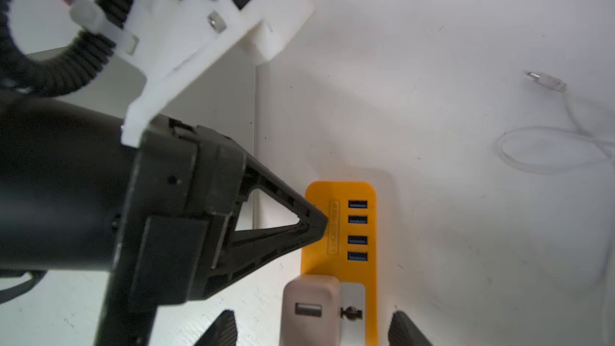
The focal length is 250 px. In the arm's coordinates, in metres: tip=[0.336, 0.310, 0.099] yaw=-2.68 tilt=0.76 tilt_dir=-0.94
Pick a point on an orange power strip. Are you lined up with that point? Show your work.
Orange power strip: pixel (316, 262)
Spot straight below the gripper: (318, 308)
Offset right in the image ≈ -0.005 m
Offset up in the image ≈ 0.022 m
Image right, in the arm's axes = (cos(yaw), sin(yaw)) = (cos(-2.68), sin(-2.68)) = (-0.895, -0.445)
Image up, in the arm's axes = (-sin(yaw), cos(yaw)) = (0.445, -0.895)
Move = offset right · image right + offset up · image up = -0.005 · (-0.895, -0.445) + 0.022 · (0.445, -0.895) = (0.014, -0.017) m
Goal = tip + move = (0.336, 0.310) + (0.014, -0.017) = (0.350, 0.293) m
Distance to move = √(0.014² + (-0.017)²) = 0.022 m
Lined up (within 0.02 m)? 0.022 ≥ 0.02, so no
